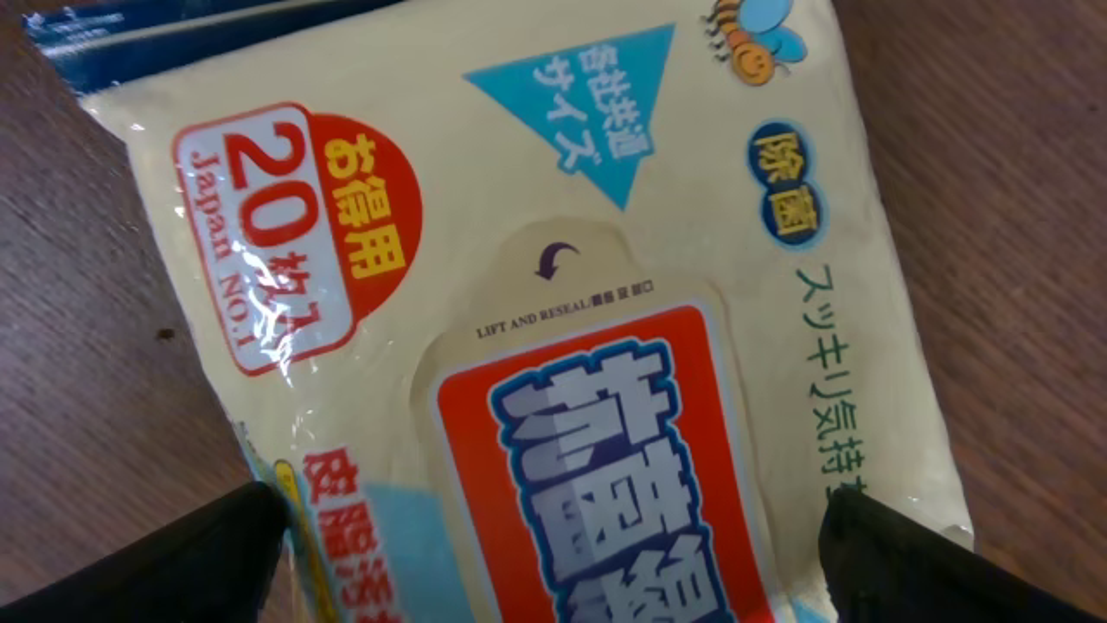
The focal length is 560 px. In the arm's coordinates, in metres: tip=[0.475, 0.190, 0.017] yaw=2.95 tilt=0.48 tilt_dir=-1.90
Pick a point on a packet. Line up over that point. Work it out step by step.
Packet: pixel (516, 217)
Going straight down, the gripper lands at: (547, 516)
Error right in the picture ~ -0.006 m
Error up in the picture ~ 0.048 m
Picture right, in the arm's axes = (cos(yaw), sin(yaw)) = (cos(2.95), sin(2.95)) = (-0.982, 0.190)
Picture up, in the arm's axes = (-sin(yaw), cos(yaw)) = (-0.190, -0.982)
Move = error right * picture right + error up * picture up = -0.006 * (-0.982, 0.190) + 0.048 * (-0.190, -0.982) = (-0.003, -0.048) m
New position = tip + move = (0.475, 0.190) + (-0.003, -0.048) = (0.472, 0.142) m
Length of the move = sqrt((-0.003)**2 + (-0.048)**2) = 0.048 m
Lined up already (within 0.02 m)? 0.048 >= 0.02, so no
